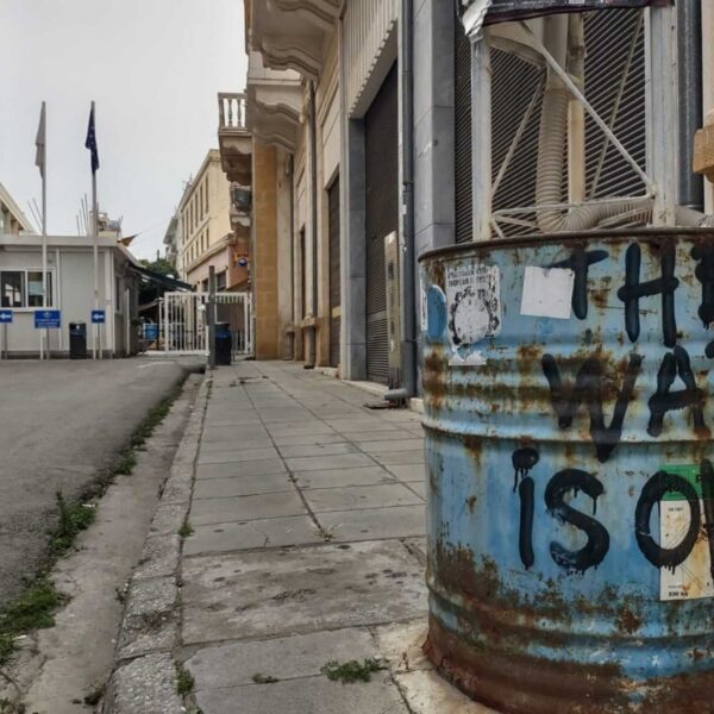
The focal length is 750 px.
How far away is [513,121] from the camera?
700 cm

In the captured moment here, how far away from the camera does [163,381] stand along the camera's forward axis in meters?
14.8

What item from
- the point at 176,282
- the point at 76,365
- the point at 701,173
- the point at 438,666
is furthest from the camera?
the point at 176,282

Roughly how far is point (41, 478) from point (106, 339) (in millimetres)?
23081

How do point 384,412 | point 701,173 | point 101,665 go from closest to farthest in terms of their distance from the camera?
point 101,665 → point 701,173 → point 384,412

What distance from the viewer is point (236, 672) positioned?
7.79 feet

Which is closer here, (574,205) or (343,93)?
(574,205)

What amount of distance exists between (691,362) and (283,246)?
24.1m

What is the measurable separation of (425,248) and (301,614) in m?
6.34

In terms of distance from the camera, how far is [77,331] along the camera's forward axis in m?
26.3

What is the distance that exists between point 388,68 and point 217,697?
1060 cm

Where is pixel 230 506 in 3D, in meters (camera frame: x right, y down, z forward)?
(-0.77, 0.91, 4.58)

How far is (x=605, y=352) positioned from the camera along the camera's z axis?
1838mm

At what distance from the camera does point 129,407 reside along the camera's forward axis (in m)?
10.1

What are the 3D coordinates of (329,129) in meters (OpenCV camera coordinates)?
(-0.60, -4.92, 16.22)

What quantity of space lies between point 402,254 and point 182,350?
2326 centimetres

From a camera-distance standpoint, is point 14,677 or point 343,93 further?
point 343,93

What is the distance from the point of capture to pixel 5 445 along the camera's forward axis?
6949 millimetres

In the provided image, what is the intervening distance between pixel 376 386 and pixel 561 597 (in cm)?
1017

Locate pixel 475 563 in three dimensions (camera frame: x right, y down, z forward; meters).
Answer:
(0.32, 0.57, 2.06)

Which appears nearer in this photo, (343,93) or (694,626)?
(694,626)

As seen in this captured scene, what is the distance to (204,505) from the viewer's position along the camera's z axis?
462 centimetres

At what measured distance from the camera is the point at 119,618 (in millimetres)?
3230
